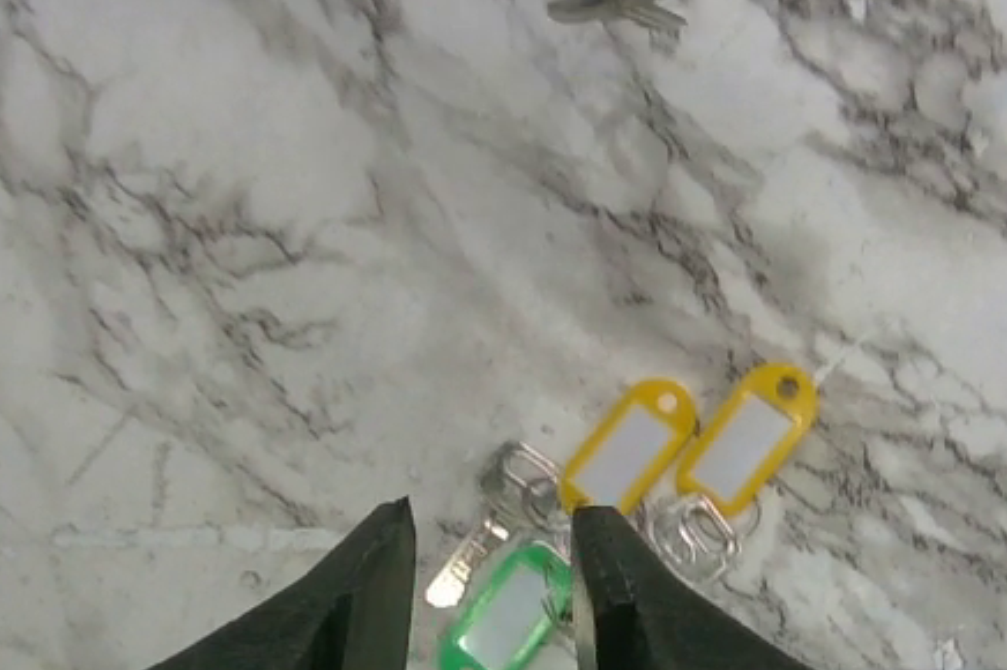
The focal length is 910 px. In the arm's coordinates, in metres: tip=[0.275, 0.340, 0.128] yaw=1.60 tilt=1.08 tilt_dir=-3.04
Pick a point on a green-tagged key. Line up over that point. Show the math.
Green-tagged key: pixel (495, 636)
Spot straight below the gripper: (552, 549)
Offset right in the image ~ -0.017 m
Offset up in the image ~ -0.024 m
Image right, in the arm's axes = (cos(yaw), sin(yaw)) = (cos(1.60), sin(1.60)) = (-0.029, 1.000)
Image up, in the arm's axes = (-sin(yaw), cos(yaw)) = (-1.000, -0.029)
Move = offset right * image right + offset up * image up = -0.017 * (-0.029, 1.000) + (-0.024) * (-1.000, -0.029) = (0.024, -0.016) m
Target = tip + move = (0.275, 0.340) + (0.024, -0.016) = (0.299, 0.324) m
Distance to move = sqrt(0.024**2 + (-0.016)**2) = 0.029 m
Lined up before moving (within 0.02 m)? 0.029 >= 0.02, so no
